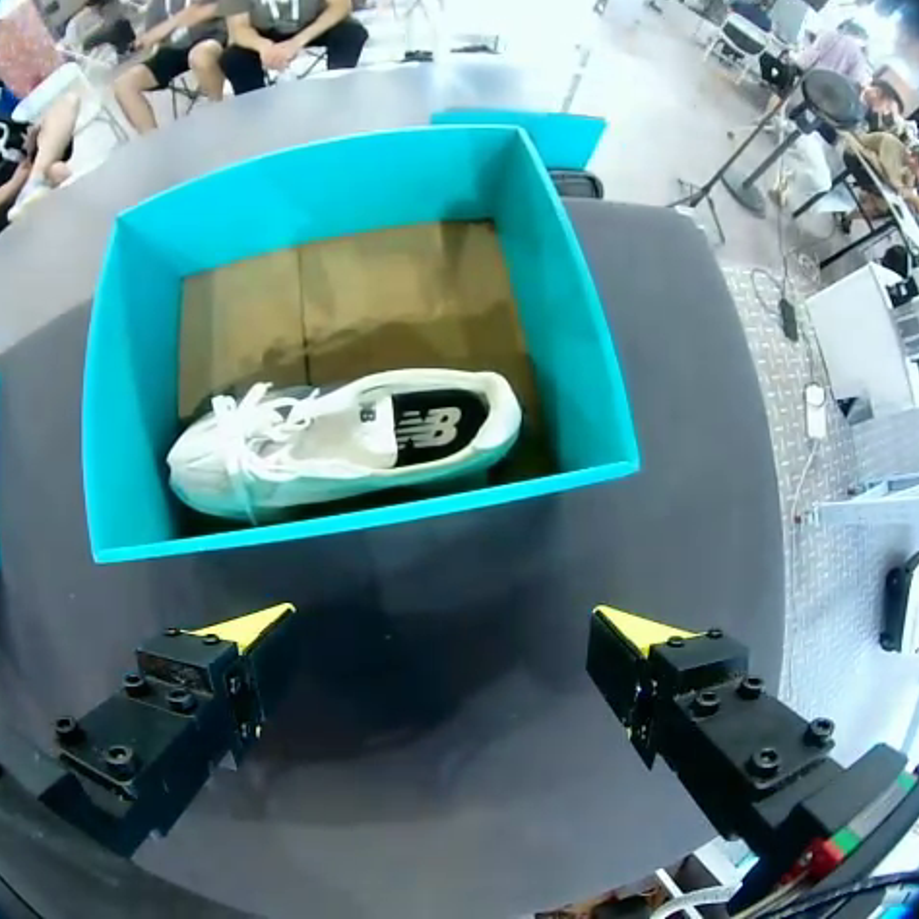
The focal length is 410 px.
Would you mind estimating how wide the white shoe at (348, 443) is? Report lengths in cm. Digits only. 7.6
